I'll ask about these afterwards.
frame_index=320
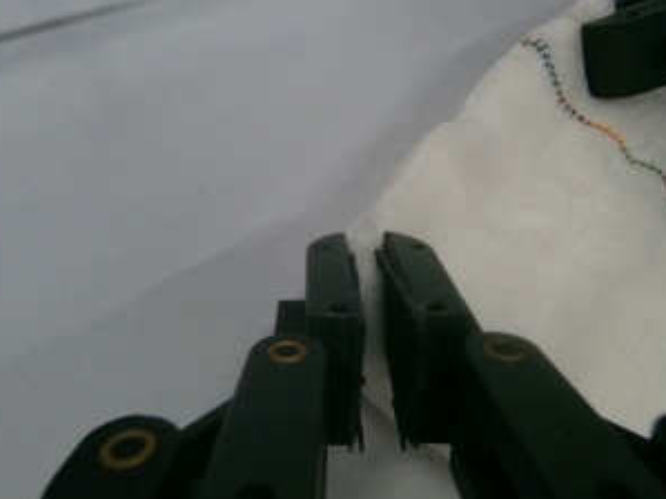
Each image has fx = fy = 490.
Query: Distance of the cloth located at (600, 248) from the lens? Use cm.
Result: 12 centimeters
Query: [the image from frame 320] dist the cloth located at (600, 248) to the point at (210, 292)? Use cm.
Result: 10 centimeters
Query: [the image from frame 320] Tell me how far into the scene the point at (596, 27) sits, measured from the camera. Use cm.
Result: 13 centimeters
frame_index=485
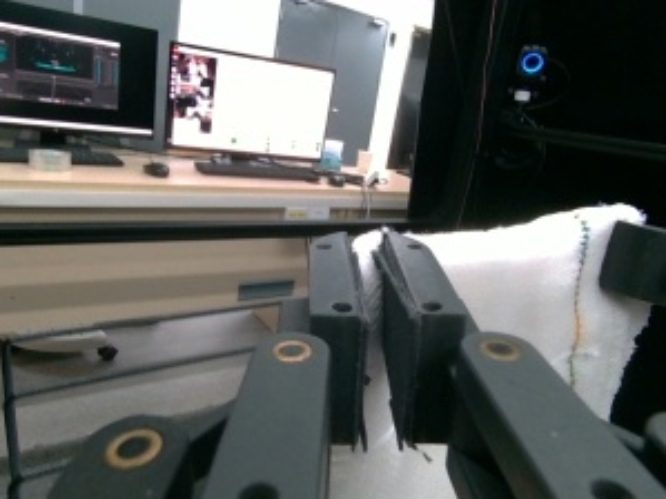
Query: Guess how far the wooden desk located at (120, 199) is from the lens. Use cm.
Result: 126 centimeters
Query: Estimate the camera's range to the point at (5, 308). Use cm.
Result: 123 centimeters
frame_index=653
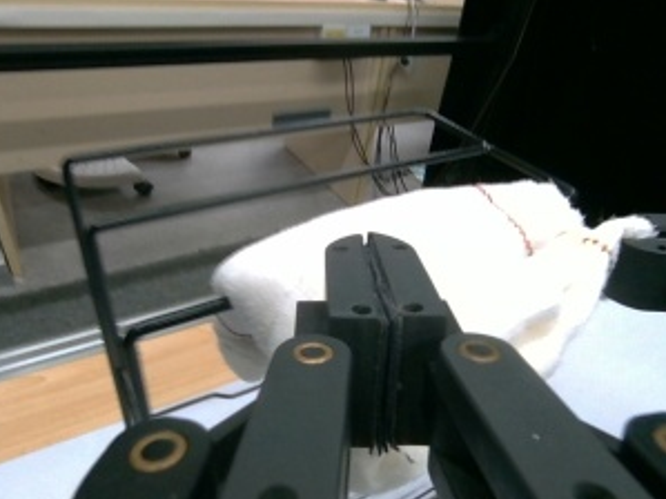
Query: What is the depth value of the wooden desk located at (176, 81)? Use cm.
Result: 129 centimeters
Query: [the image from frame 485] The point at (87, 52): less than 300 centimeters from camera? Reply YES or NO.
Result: YES
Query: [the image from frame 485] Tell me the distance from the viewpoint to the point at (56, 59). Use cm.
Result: 143 centimeters
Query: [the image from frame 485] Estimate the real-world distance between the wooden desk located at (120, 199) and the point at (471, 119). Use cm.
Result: 102 centimeters
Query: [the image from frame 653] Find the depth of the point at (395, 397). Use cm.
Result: 8 centimeters
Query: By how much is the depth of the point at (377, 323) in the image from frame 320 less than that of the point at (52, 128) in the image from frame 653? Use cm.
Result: 110 centimeters
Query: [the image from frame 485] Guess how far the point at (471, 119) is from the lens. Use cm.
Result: 145 centimeters
